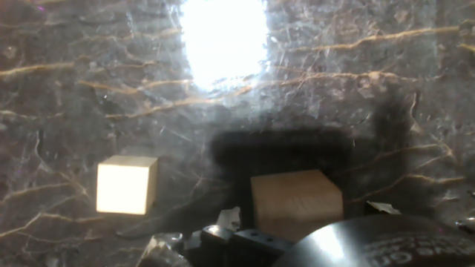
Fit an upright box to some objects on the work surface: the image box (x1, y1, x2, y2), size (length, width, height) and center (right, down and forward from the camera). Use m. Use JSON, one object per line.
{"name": "wooden cube", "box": [96, 156, 158, 214], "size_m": [0.032, 0.031, 0.031], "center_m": [-0.069, 0.031, 0.219]}

